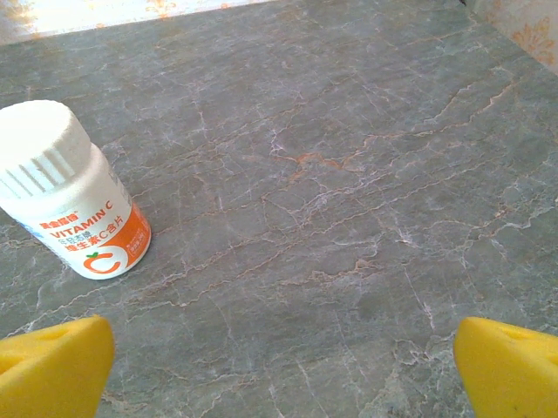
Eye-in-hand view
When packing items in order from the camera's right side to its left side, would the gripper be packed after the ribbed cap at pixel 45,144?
no
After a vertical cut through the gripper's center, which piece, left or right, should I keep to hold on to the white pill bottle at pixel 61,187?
left
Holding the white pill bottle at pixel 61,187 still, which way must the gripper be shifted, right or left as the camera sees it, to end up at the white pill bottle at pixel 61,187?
left
